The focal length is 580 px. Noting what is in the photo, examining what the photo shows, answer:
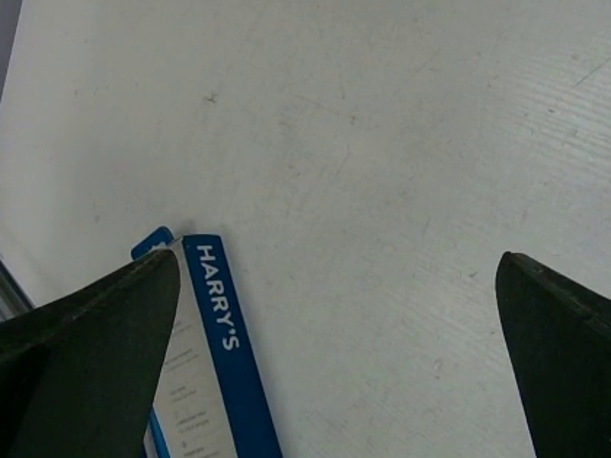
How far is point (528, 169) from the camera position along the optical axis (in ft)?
0.86

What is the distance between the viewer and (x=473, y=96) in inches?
11.06

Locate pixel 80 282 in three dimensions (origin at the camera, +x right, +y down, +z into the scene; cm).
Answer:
(-21.2, 5.0, 55.9)

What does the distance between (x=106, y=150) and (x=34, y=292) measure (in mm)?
204

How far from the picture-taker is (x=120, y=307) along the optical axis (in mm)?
114

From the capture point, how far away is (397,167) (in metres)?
0.31

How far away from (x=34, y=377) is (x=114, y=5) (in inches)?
20.26

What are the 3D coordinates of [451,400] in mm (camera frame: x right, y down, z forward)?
(74, 86, 292)

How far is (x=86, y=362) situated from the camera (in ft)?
0.33

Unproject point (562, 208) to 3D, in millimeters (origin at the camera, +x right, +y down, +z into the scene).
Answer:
(116, -9, 252)

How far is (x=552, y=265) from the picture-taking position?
25.6 cm

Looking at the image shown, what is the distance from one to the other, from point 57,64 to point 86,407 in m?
0.58

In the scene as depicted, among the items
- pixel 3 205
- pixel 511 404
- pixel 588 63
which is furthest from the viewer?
pixel 3 205

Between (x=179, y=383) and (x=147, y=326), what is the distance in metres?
0.27

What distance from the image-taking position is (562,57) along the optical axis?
0.25m

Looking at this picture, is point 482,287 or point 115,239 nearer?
point 482,287

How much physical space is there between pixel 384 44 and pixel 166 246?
0.714 feet

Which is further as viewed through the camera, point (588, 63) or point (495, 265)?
point (495, 265)

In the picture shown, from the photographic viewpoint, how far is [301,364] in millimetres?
362

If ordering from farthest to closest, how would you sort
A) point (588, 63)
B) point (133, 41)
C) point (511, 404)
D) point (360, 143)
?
point (133, 41) → point (360, 143) → point (511, 404) → point (588, 63)

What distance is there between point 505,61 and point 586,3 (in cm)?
4.4

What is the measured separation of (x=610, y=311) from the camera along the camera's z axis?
0.10m

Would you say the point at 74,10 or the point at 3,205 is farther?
the point at 3,205
